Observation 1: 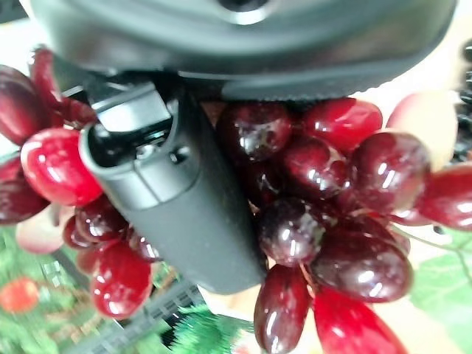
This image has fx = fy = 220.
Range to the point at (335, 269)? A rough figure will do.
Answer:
about 7 cm
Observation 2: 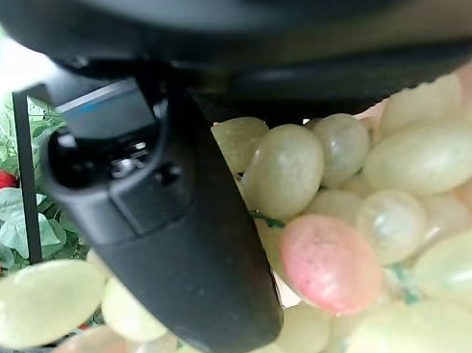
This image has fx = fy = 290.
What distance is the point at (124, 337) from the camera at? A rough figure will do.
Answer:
about 10 cm
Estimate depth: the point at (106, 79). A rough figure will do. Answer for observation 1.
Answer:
about 5 cm
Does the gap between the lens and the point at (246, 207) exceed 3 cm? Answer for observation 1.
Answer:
yes
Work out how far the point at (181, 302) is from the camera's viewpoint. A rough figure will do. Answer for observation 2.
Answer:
about 7 cm
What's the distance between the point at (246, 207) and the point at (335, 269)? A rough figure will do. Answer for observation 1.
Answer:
about 4 cm
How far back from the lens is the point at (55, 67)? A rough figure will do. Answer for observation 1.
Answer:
about 5 cm
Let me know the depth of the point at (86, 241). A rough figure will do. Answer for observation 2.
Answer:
about 6 cm
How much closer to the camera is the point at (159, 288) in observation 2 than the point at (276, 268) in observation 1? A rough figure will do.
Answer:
2 cm
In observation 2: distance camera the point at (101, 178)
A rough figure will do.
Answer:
about 6 cm
